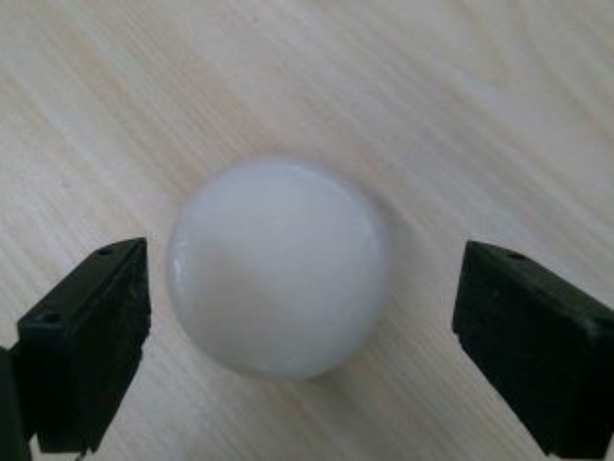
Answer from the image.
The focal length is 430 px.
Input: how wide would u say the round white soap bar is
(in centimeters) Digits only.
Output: 6.1
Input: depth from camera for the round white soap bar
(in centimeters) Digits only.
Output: 11.6
